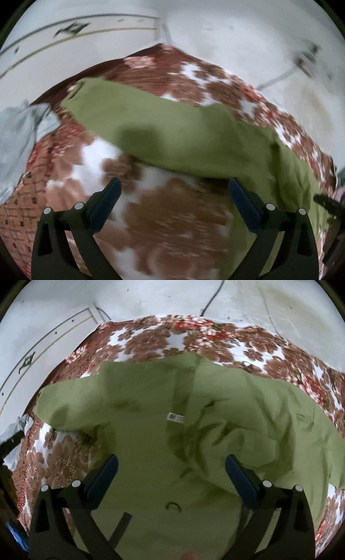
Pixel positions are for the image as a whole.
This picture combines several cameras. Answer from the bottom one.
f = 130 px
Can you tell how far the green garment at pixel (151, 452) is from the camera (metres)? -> 0.259
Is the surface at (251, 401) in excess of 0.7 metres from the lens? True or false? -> false
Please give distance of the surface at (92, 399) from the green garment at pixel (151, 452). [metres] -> 0.253
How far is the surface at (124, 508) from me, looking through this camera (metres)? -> 0.204
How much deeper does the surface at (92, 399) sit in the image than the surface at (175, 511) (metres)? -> 0.149
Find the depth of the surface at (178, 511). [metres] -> 0.198
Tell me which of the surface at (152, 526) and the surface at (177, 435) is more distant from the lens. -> surface at (177, 435)
